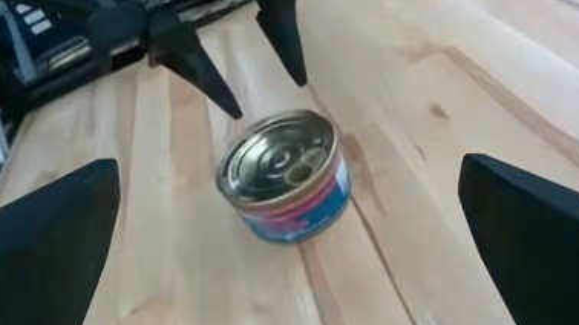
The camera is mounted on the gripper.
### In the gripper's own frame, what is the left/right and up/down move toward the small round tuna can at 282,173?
right by 0.006m and down by 0.097m

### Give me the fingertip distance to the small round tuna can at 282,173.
0.207m

